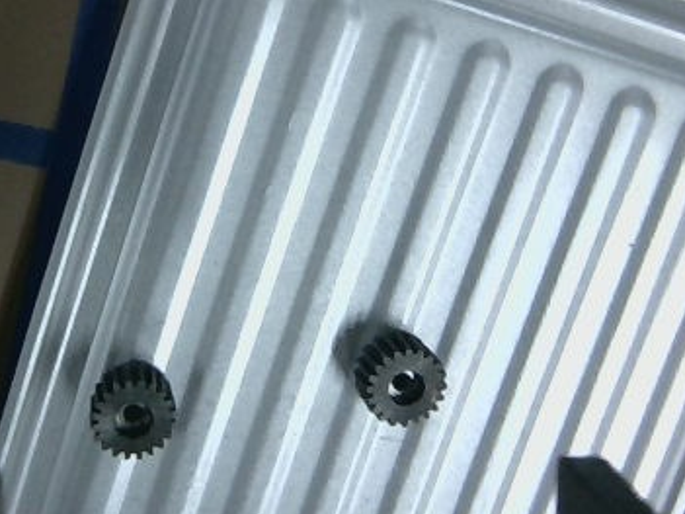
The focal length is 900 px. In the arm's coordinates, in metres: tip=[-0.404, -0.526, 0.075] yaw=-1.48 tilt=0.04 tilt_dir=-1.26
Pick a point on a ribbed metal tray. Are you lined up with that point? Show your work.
Ribbed metal tray: pixel (514, 133)
Where the gripper would land: (242, 357)
Gap right in the picture ≈ 0.069 m
Gap up in the picture ≈ 0.057 m
Picture right, in the arm's axes = (cos(yaw), sin(yaw)) = (cos(-1.48), sin(-1.48)) = (0.091, -0.996)
Picture up, in the arm's axes = (-sin(yaw), cos(yaw)) = (0.996, 0.091)
Move = gap right · picture right + gap up · picture up = 0.069 · (0.091, -0.996) + 0.057 · (0.996, 0.091) = (0.063, -0.064) m
Target = tip + move = (-0.404, -0.526) + (0.063, -0.064) = (-0.341, -0.590) m
Length of the move = √(0.063² + (-0.064)²) = 0.090 m
Lined up (within 0.02 m)? 0.090 ≥ 0.02, so no
